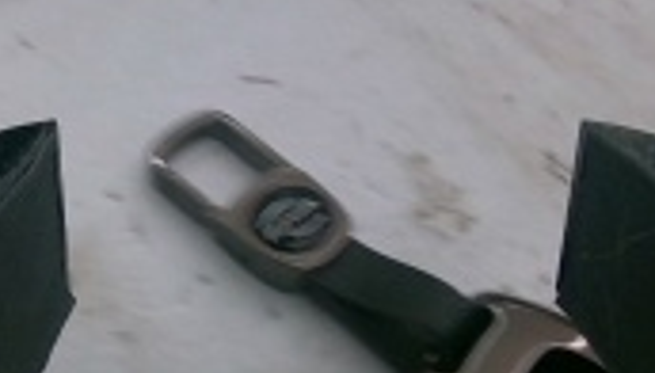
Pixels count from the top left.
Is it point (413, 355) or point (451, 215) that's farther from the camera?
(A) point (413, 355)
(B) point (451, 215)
B
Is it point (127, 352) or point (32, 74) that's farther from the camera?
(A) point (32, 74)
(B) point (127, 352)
A
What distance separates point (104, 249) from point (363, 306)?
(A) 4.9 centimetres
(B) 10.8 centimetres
A
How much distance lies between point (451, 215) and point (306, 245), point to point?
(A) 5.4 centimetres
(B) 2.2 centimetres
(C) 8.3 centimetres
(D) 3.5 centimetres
D
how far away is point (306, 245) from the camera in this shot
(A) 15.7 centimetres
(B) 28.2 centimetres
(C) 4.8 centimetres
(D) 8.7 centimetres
A
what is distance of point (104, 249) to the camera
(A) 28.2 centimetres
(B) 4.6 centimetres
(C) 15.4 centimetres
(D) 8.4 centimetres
C
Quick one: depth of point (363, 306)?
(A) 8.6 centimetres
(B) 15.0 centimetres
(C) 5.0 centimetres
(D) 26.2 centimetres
B
